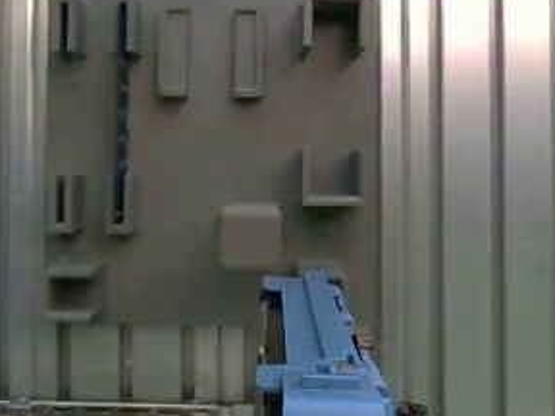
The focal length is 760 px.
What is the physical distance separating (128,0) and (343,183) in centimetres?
17.1

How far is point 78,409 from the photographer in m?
0.474

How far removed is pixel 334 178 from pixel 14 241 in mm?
207

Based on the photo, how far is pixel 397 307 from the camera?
49.5 cm

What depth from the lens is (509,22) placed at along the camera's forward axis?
1.582 feet

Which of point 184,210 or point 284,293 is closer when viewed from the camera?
point 284,293

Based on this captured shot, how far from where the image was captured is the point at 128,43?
0.449m

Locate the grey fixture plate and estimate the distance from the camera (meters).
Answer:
(216, 151), 0.477 meters

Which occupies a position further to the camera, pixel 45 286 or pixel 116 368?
pixel 116 368

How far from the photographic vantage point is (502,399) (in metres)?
0.501

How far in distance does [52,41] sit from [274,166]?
155 millimetres

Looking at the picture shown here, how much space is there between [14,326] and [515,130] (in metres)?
0.343

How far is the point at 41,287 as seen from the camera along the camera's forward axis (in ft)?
1.602

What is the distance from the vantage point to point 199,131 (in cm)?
47.5

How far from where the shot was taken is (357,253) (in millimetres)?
487

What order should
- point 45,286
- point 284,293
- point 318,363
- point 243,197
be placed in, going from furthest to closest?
point 243,197, point 45,286, point 284,293, point 318,363

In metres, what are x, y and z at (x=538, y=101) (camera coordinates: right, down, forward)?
(0.168, -0.069, 0.486)

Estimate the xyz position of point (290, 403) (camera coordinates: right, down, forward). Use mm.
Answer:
(2, 33, 134)
